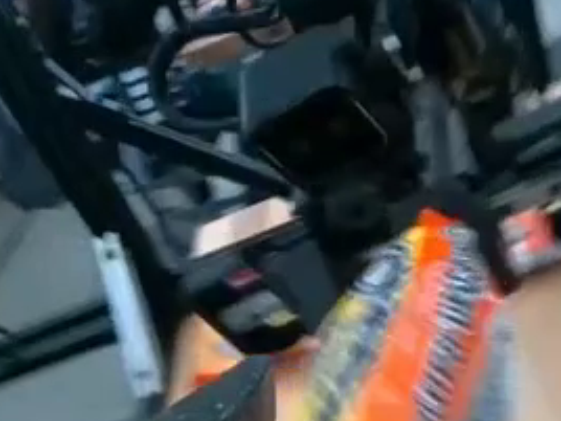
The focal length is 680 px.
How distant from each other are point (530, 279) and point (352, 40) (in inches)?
12.63

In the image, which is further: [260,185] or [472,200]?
[260,185]

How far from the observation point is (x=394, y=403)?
0.136 metres

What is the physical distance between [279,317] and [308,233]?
56 mm

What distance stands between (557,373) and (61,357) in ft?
1.565

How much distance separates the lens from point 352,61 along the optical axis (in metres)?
0.253

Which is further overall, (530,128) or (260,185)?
(260,185)

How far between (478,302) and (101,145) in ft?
1.647

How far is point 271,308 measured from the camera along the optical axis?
12.16 inches

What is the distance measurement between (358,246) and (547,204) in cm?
7.9

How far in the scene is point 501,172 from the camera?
26.4 centimetres

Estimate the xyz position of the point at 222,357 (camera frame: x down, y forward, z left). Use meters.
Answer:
(0.117, 0.547, 0.044)

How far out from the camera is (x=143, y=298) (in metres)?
0.637

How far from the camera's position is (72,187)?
2.002ft

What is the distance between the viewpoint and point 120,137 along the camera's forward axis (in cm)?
59.4

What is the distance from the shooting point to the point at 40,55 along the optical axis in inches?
22.80

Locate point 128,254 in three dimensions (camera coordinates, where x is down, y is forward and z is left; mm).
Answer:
(41, 635, 133)

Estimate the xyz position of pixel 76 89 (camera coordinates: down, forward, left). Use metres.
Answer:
(-0.096, 0.587, 0.161)

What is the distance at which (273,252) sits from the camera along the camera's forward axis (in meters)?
0.279

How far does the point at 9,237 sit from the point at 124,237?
3.297 meters
